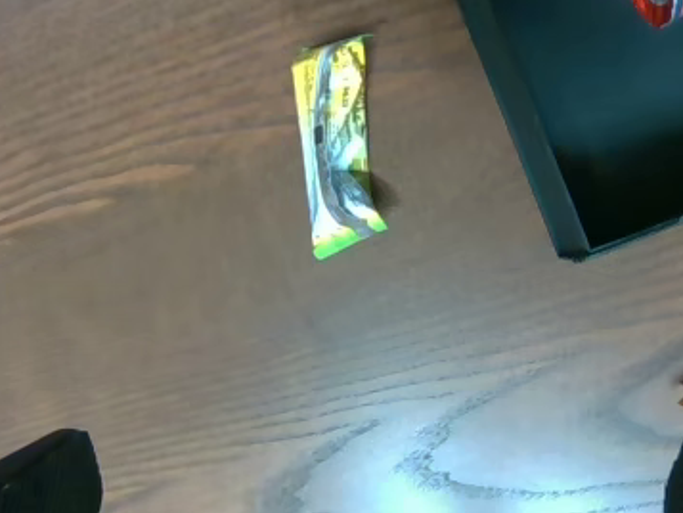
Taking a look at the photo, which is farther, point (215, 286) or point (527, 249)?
point (215, 286)

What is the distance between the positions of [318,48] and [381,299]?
15.7 centimetres

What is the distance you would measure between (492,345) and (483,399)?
0.032 metres

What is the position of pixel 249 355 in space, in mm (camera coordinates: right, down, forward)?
(-56, 61, 388)

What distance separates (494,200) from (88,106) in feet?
0.876

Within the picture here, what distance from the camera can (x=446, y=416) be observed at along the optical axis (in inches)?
14.21

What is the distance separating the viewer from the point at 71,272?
1.365 ft

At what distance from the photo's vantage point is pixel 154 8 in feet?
1.315

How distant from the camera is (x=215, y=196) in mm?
392

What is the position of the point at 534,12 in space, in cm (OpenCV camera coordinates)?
(11.0, -13.9, 34.4)

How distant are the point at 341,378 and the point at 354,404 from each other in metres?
0.018

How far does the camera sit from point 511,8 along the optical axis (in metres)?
0.347

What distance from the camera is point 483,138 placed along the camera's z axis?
35.4 cm

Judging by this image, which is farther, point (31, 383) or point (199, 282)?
point (31, 383)

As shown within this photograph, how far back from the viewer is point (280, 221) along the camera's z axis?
38.3 cm

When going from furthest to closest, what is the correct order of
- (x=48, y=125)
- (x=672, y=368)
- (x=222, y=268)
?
(x=48, y=125), (x=222, y=268), (x=672, y=368)

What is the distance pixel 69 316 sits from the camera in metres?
0.417

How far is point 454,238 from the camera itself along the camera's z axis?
35.9 cm

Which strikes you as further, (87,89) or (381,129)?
(87,89)

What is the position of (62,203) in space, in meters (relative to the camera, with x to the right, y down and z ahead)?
(-0.183, -0.035, 0.417)

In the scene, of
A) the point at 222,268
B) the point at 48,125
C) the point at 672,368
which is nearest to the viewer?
the point at 672,368

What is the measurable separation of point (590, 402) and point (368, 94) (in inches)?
8.62

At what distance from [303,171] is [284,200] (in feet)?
0.069
